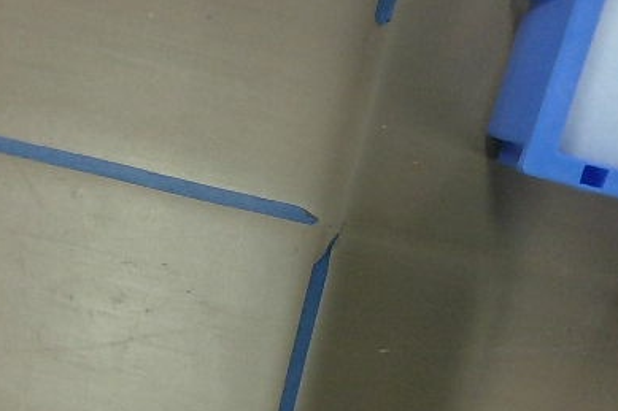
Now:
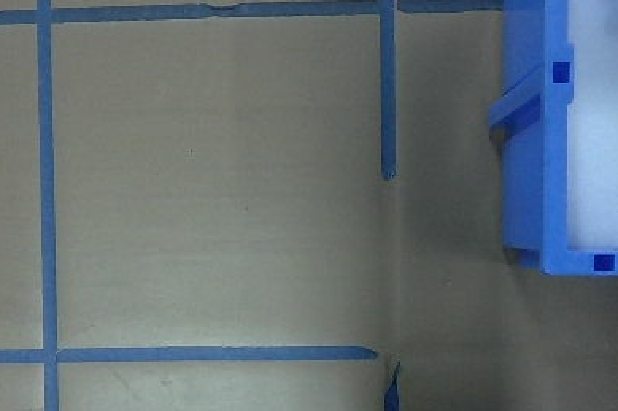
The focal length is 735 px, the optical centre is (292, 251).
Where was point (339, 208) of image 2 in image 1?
[315, 44]
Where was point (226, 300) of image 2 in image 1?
[163, 119]
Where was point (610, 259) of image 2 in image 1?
[602, 174]
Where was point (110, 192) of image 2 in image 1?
out of view
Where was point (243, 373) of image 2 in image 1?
[165, 206]
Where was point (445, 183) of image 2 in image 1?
[444, 45]
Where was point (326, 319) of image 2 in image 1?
[270, 168]
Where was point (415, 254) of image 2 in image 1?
[388, 120]
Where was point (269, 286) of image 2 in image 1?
[215, 115]
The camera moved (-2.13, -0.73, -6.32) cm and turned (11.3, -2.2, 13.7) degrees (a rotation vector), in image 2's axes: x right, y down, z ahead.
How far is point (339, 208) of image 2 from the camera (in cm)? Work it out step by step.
Match in image 1: (315, 44)
Lens distortion: small
Without the rotation = (315, 44) rotated by (-11.3, 2.2, -13.7) degrees = (311, 190)
Parallax in x = 311 − 339 = -28 px
Pixels from centre = 311 − 292 = 19 px
Depth = (focal length × move right − pixels from centre × move ahead) ÷ parallax = (735 × (-2.13) − 19 × (-6.32)) ÷ (-28) = (-1565.55 − (-120.08)) ÷ (-28) = -1445.47 ÷ (-28) = 51.6 cm
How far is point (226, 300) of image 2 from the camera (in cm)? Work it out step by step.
Match in image 1: (163, 119)
Lens distortion: small
Without the rotation = (163, 119) rotated by (-11.3, 2.2, -13.7) degrees = (183, 295)
Parallax in x = 183 − 226 = -43 px
Pixels from centre = 183 − 292 = -109 px
Depth = (focal length × move right − pixels from centre × move ahead) ÷ parallax = (735 × (-2.13) − (-109) × (-6.32)) ÷ (-43) = (-1565.55 − 688.88) ÷ (-43) = -2254.43 ÷ (-43) = 52.4 cm
